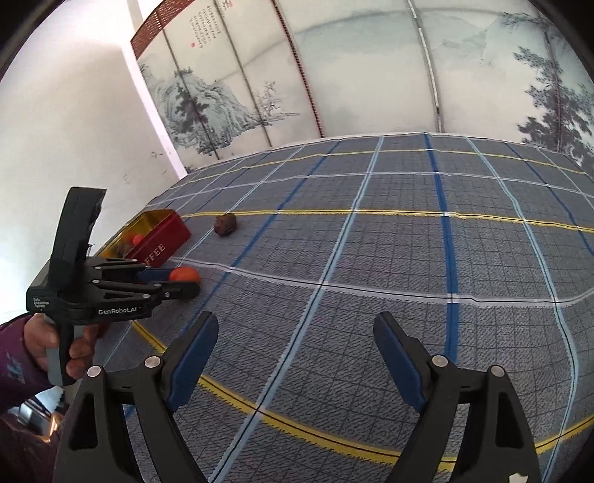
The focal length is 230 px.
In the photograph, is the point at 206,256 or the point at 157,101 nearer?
the point at 206,256

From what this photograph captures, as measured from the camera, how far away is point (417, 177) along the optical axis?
0.27 meters

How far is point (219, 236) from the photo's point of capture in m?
0.30

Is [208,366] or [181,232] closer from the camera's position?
[208,366]

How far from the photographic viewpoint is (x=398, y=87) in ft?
1.95

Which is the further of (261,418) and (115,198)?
(115,198)

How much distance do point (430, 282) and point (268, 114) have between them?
4.027 ft

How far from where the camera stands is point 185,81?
1.11 meters

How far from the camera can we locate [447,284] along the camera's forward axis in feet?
0.47

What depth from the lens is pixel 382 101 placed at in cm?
66.5

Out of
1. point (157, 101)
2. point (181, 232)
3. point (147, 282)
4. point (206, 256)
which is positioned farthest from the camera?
point (157, 101)

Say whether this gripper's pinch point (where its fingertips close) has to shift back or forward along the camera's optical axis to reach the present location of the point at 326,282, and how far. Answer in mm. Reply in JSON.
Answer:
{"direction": "forward", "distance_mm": 56}

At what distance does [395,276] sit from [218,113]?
1.53 m

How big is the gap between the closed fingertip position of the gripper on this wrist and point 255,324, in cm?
5.9

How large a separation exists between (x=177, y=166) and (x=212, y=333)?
2.10m

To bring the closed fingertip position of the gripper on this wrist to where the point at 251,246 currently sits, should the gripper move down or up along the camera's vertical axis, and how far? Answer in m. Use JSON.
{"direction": "up", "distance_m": 0.043}

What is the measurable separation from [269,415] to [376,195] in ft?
0.83

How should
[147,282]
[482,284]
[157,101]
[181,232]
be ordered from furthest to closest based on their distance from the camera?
[157,101] > [181,232] > [147,282] > [482,284]

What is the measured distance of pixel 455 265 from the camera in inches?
5.93

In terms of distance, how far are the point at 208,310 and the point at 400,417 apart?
7.04 inches

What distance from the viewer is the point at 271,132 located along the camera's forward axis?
115.8cm

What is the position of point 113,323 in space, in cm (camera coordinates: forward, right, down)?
(22.8, -25.2, 9.8)

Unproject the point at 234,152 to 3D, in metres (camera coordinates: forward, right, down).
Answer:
(1.417, -0.418, -0.683)

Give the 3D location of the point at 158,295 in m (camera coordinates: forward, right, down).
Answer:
(0.171, -0.120, 0.038)

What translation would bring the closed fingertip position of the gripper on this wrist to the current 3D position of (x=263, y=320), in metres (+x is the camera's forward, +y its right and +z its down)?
(0.046, -0.027, 0.017)

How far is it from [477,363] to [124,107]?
2.29 meters

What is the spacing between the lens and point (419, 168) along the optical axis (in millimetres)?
289
